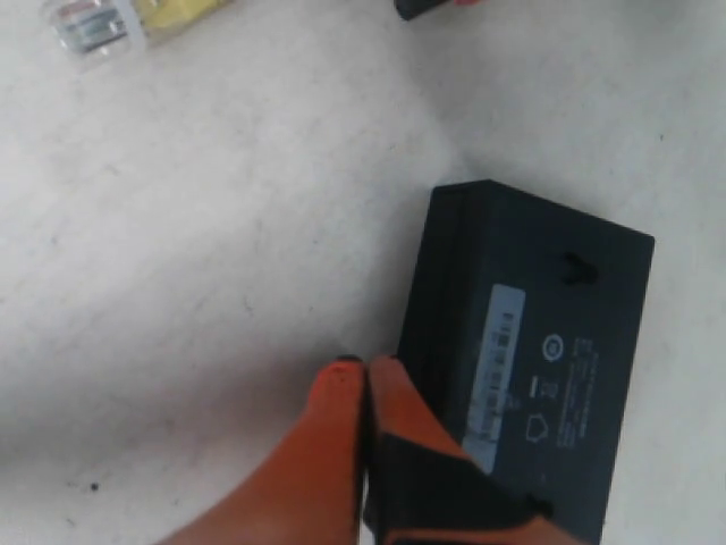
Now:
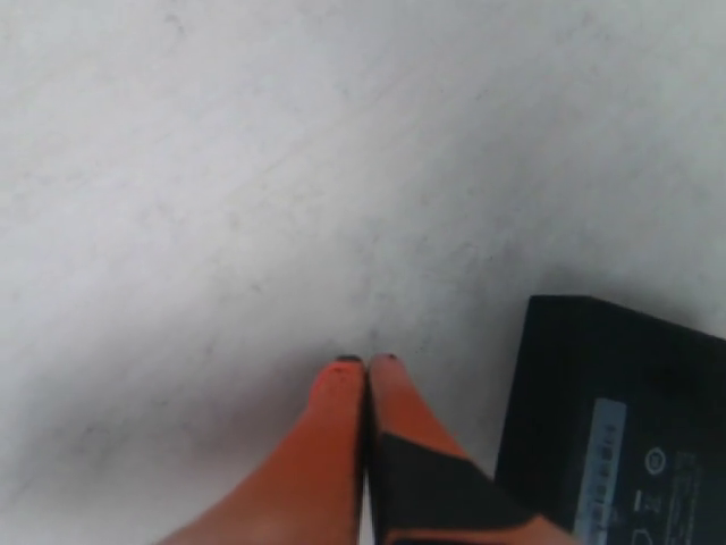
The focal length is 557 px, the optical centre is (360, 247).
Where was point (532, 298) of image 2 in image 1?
[436, 188]
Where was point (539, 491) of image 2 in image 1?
[434, 381]
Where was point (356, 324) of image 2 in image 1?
[239, 216]
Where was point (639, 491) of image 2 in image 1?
[535, 377]
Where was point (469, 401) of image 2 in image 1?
[367, 298]
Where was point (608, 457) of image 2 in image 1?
[504, 343]
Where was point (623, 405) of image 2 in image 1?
[521, 292]
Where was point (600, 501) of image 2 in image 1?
[495, 387]
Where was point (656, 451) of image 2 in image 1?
[554, 338]
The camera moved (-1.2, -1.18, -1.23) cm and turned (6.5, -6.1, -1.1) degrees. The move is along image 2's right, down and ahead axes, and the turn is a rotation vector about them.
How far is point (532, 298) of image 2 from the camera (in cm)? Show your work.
Same point in image 1: (436, 188)
Lens distortion: small
With the camera's turn undone = (436, 188) rotated by (-6.5, 6.1, 1.1) degrees = (498, 253)
Disparity in y = 253 − 298 = -45 px
Pixels from centre = 253 − 247 = 6 px
Depth = (focal length × move down − pixels from centre × move ahead) ÷ disparity = (557 × (-1.18) − 6 × (-1.23)) ÷ (-45) = (-657.26 − (-7.38)) ÷ (-45) = -649.88 ÷ (-45) = 14.4 cm
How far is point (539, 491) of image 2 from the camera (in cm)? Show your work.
Same point in image 1: (434, 381)
Lens distortion: small
With the camera's turn undone = (434, 381) rotated by (-6.5, 6.1, 1.1) degrees = (496, 456)
Disparity in x = 496 − 539 = -43 px
Pixels from centre = 496 − 360 = 136 px
Depth = (focal length × move right − pixels from centre × move ahead) ÷ disparity = (557 × (-1.2) − 136 × (-1.23)) ÷ (-43) = (-668.4 − (-167.28)) ÷ (-43) = -501.12 ÷ (-43) = 11.7 cm
